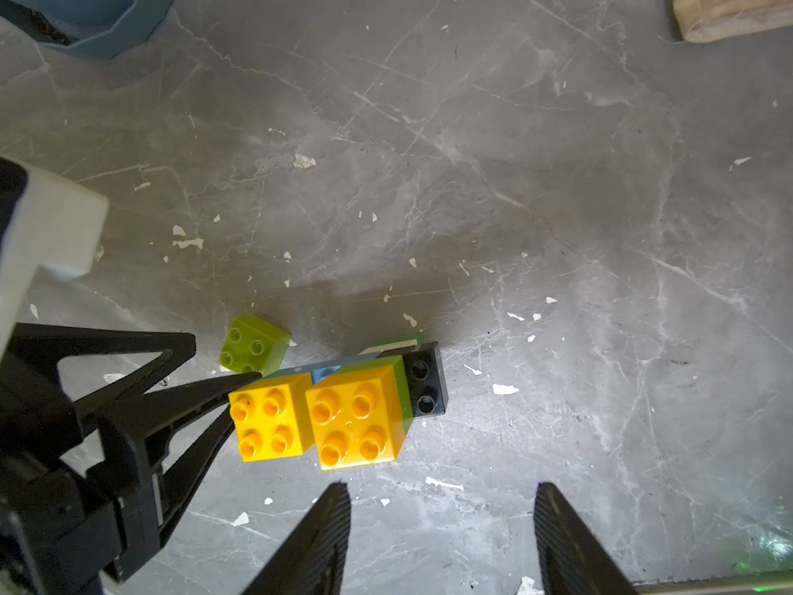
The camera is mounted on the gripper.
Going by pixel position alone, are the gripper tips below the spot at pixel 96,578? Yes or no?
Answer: No
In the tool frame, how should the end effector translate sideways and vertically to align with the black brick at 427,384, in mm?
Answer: Left 6 millimeters, down 26 millimeters
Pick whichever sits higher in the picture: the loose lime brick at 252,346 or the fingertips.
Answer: The loose lime brick at 252,346
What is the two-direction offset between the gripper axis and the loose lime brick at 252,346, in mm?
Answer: Left 119 millimeters, down 31 millimeters
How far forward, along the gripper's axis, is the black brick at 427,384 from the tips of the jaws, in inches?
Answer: 3.1 inches
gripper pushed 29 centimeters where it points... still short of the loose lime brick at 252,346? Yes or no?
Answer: No
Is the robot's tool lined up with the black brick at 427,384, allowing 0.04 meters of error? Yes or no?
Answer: Yes
